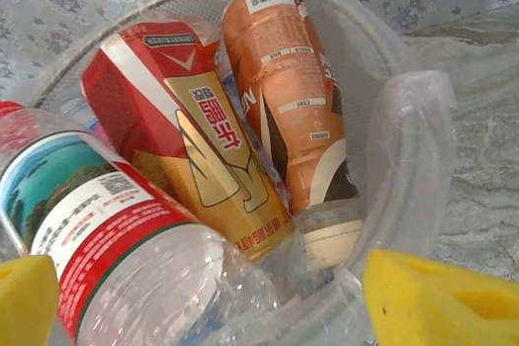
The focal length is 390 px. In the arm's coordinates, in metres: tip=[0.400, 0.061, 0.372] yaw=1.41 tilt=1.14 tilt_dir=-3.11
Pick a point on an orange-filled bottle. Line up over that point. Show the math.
Orange-filled bottle: pixel (287, 84)
Going straight down, the gripper lands at: (279, 322)
Error right in the image ≈ 0.019 m
Error up in the image ≈ 0.115 m
Image right, in the arm's axes = (cos(yaw), sin(yaw)) = (cos(1.41), sin(1.41)) = (0.160, 0.987)
Image up, in the arm's axes = (-sin(yaw), cos(yaw)) = (-0.987, 0.160)
Move = error right · image right + error up · image up = 0.019 · (0.160, 0.987) + 0.115 · (-0.987, 0.160) = (-0.110, 0.037) m
Target = tip + move = (0.400, 0.061) + (-0.110, 0.037) = (0.290, 0.098) m
Length of the move = √((-0.110)² + 0.037²) = 0.116 m
Lined up to begin with (within 0.02 m)? 0.116 ≥ 0.02, so no
